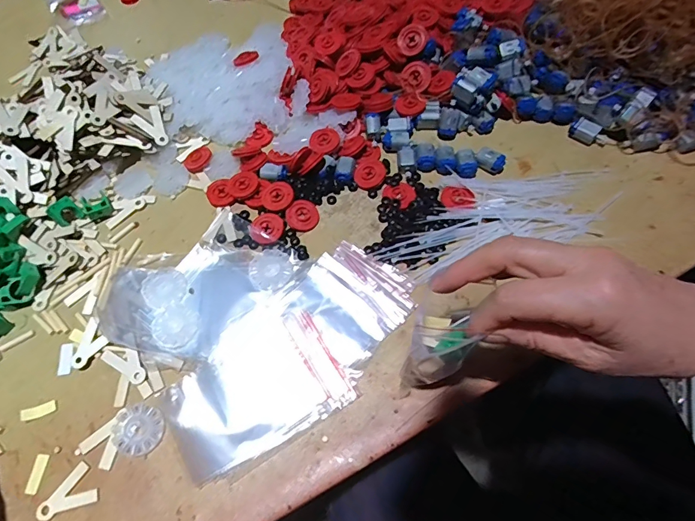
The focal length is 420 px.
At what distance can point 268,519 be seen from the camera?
0.297 meters

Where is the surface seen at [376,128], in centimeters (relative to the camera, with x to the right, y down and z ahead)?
(3.0, -14.1, 44.9)

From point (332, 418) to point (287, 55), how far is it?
427 millimetres

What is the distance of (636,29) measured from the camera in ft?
1.391

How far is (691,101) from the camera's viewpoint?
444 millimetres

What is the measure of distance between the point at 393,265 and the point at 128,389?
253mm

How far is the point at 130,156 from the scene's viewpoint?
44.1cm

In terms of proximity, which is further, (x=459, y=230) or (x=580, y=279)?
(x=459, y=230)

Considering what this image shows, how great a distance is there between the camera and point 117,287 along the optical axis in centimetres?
38.1

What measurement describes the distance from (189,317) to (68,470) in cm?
14.7

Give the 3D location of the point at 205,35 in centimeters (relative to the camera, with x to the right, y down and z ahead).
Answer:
(-18.8, -29.7, 53.9)

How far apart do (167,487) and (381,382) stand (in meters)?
0.183

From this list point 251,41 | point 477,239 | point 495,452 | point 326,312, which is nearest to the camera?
point 326,312

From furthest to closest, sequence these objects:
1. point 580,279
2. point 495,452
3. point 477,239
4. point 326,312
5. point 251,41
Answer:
1. point 495,452
2. point 251,41
3. point 477,239
4. point 326,312
5. point 580,279

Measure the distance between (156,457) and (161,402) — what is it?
41 mm

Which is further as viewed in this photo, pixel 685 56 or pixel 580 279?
pixel 685 56

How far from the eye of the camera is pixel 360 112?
464 millimetres

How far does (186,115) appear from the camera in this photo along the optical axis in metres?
0.455

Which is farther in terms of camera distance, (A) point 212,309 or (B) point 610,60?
(B) point 610,60

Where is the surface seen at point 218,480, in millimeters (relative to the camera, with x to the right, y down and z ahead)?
(-97, 166, 309)

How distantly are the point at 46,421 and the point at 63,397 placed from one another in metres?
0.021

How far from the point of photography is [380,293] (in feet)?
1.227

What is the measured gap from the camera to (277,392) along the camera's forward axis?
340mm
